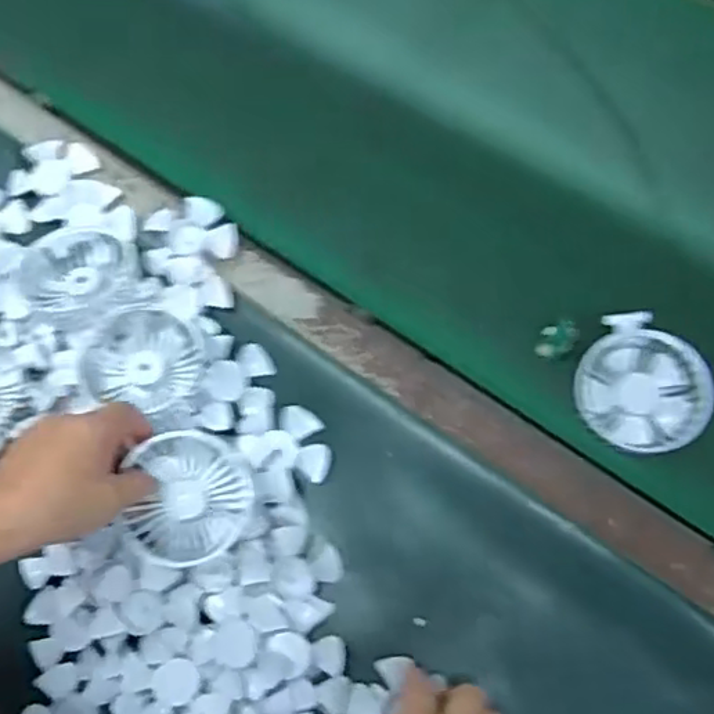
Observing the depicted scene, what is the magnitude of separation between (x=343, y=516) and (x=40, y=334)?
0.282m

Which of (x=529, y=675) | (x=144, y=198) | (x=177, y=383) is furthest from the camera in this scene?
(x=144, y=198)

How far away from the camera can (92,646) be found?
0.592 metres

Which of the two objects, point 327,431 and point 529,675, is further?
point 327,431

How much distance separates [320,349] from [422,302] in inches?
3.80

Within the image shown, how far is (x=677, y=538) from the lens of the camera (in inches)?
23.83

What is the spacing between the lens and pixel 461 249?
700 mm

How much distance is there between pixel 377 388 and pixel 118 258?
0.244 meters

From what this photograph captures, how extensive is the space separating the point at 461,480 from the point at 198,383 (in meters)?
0.215

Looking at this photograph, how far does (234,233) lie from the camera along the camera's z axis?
698 mm

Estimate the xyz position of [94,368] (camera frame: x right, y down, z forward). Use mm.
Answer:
(-203, 9, 635)

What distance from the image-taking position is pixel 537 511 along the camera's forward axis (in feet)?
1.973

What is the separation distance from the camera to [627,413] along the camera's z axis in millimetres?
618

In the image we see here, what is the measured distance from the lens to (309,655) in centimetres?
56.4

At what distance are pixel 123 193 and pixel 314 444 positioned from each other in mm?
286

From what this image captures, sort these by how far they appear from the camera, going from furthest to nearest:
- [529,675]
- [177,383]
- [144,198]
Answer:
[144,198], [177,383], [529,675]

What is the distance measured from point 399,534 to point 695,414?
239mm

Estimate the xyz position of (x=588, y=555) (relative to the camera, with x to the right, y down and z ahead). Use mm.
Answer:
(168, 144, 587)

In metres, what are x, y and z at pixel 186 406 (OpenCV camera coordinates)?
(-0.131, 0.038, 0.629)

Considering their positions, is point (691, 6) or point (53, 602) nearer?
point (53, 602)

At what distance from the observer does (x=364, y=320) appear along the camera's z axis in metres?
0.681

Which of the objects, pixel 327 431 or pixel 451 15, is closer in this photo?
pixel 327 431

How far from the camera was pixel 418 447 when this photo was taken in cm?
62.4
